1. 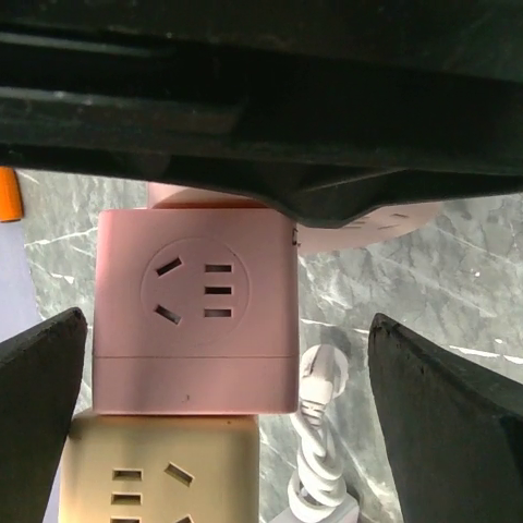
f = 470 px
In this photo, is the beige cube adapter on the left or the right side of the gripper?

left

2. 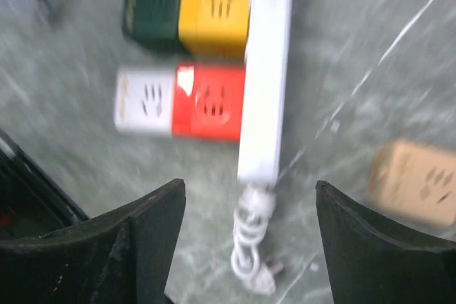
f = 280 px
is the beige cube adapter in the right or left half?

right

